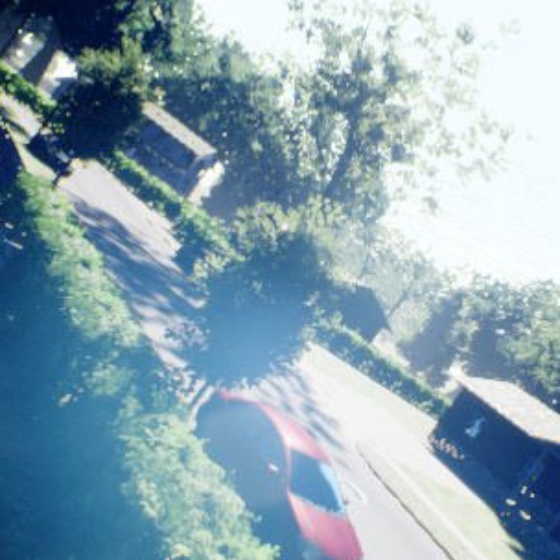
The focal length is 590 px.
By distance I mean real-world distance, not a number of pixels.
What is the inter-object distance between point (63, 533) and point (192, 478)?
149cm

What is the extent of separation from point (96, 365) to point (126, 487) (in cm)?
248

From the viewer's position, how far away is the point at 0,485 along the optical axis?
24.2 feet

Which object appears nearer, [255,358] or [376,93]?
[255,358]

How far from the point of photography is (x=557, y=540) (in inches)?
1076

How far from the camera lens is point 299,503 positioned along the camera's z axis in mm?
9611

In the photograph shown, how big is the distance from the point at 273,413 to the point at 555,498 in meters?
27.0

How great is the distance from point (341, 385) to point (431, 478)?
30.6 feet

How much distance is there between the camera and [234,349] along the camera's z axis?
11.1 m

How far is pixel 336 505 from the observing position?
34.3 feet

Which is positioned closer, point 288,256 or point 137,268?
point 288,256

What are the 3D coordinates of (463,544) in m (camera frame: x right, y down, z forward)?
(6.18, 8.90, 18.55)

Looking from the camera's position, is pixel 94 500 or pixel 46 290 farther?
pixel 46 290

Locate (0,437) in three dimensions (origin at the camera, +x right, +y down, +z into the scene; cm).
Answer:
(-369, 217, 829)

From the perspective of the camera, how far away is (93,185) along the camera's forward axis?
144 ft

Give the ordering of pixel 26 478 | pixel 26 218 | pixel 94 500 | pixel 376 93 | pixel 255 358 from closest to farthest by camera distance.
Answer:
1. pixel 94 500
2. pixel 26 478
3. pixel 255 358
4. pixel 26 218
5. pixel 376 93

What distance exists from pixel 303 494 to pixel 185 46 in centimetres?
5132

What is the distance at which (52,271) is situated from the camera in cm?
1142

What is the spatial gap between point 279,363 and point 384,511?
750 cm

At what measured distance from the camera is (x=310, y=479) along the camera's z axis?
10.3m

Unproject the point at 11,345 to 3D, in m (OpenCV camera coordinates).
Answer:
(-4.44, 1.17, 10.49)

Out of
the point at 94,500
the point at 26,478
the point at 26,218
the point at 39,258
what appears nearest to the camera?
the point at 94,500

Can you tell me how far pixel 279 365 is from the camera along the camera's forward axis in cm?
1138
